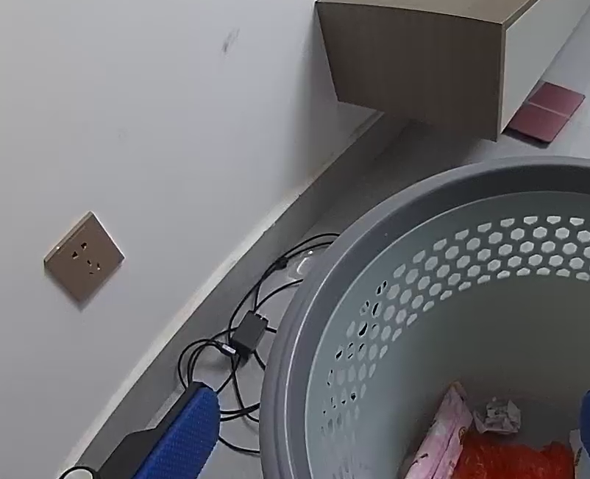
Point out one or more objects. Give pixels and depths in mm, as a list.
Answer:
- wall socket (83, 259): 529 mm
- orange plastic bag (506, 467): 290 mm
- pink wrapper (437, 457): 304 mm
- grey perforated basket (537, 209): 234 mm

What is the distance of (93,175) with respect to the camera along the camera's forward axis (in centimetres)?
51.6

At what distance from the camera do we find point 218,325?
76.0cm

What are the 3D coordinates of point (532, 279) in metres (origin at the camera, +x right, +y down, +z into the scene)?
(0.156, 0.026, 0.269)

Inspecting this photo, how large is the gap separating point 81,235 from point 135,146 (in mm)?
130

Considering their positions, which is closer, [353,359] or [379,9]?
[353,359]

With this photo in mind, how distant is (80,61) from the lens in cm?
45.0

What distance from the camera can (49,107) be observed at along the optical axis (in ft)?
1.451

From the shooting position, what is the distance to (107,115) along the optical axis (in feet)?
1.650

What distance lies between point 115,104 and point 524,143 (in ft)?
2.657

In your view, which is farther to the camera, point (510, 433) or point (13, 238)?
point (13, 238)

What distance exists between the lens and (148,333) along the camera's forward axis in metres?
0.660

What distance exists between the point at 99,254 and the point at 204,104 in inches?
9.52

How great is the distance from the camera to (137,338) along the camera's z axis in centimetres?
64.7

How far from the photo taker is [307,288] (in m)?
0.205

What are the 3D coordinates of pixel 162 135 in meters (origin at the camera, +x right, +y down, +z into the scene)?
(-0.180, -0.137, 0.574)

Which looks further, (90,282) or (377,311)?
(90,282)

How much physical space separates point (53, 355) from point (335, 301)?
49.2cm
